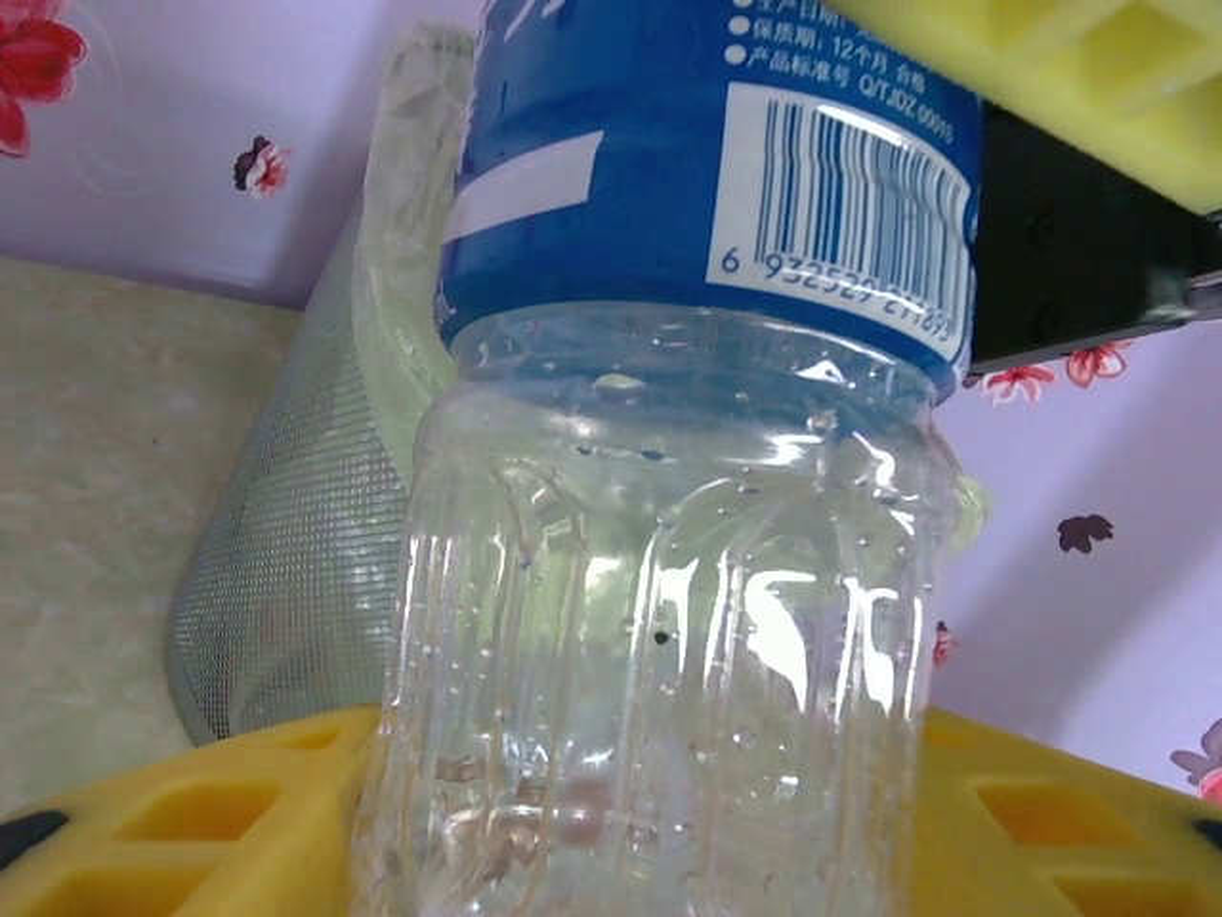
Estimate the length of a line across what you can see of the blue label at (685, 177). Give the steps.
Physical size ≈ 5.4 cm
Edges: (463, 155), (976, 206)
Size in pixels = sqrt((976 - 463)^2 + (206 - 155)^2) = 516 px
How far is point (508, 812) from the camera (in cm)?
6.8
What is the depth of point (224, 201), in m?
0.520
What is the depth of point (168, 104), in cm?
45.6
